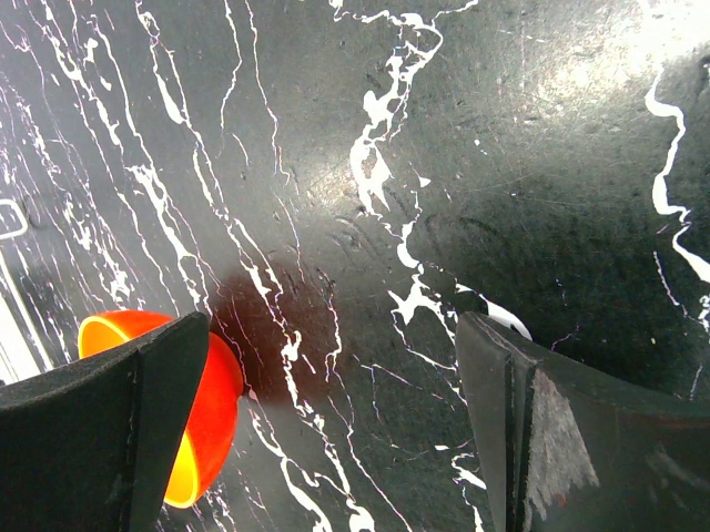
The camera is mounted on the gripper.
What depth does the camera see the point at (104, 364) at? Estimated at 9.8 centimeters.
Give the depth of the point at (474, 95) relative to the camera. Maybe 12.7 centimeters.
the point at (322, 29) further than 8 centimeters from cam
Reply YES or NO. YES.
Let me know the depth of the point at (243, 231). Around 21.3 centimeters.
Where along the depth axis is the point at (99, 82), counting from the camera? Around 25.4 centimeters.
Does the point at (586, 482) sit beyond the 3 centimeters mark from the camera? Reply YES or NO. YES.
